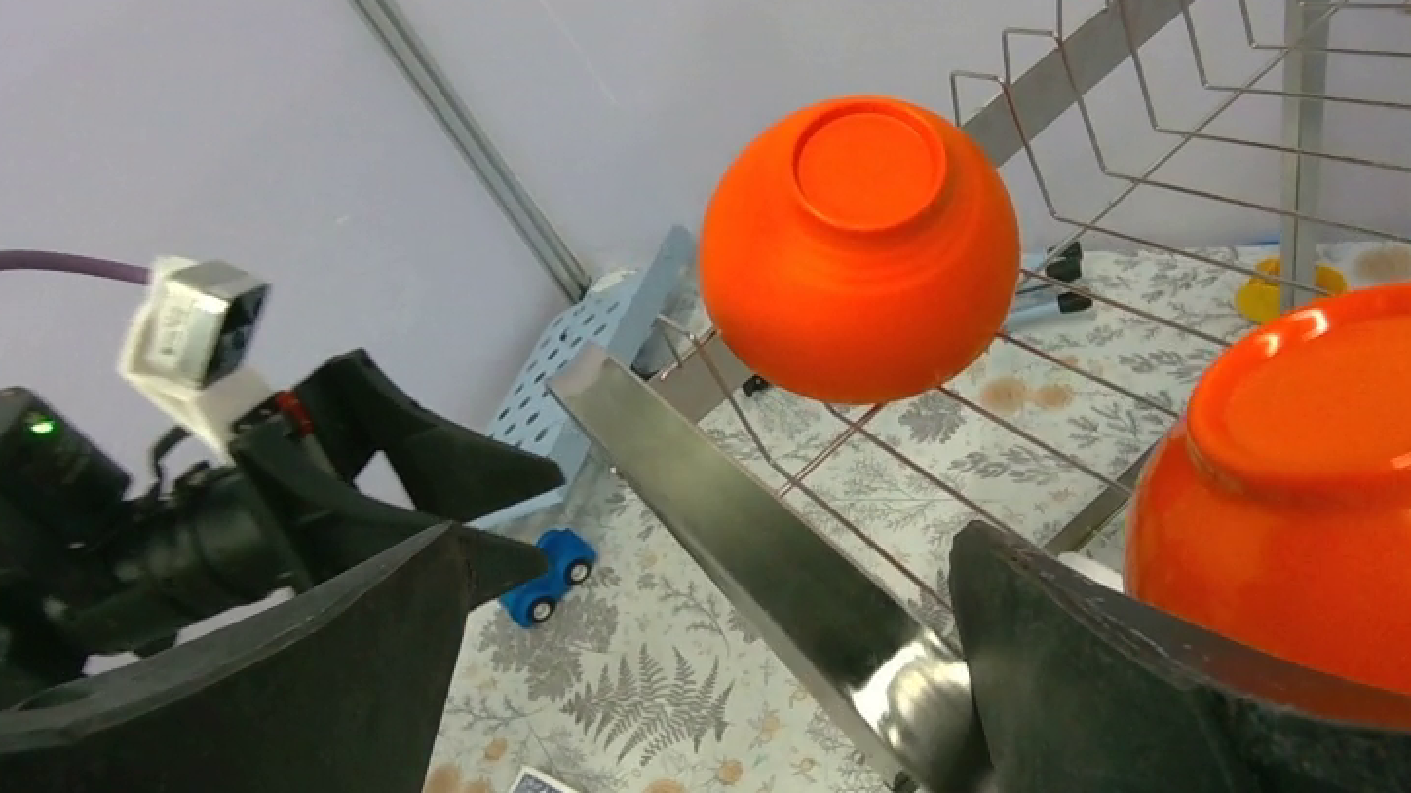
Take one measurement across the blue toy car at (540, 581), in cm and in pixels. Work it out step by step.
Actual size ≈ 9.3 cm
Edge pixels: (509, 615), (581, 538)
Size in the image = sqrt((581 - 509)^2 + (615 - 538)^2) = 105 px
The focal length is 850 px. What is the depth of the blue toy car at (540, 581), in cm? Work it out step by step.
Distance = focal length * actual size / size in the image = 850 * 9.3 / 105 = 75.3 cm
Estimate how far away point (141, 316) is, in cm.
31.1
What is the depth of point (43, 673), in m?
0.347
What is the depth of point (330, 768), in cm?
9.6
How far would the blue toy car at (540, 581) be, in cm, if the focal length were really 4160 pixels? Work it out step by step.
Distance = focal length * actual size / size in the image = 4160 * 9.3 / 105 = 368.5 cm
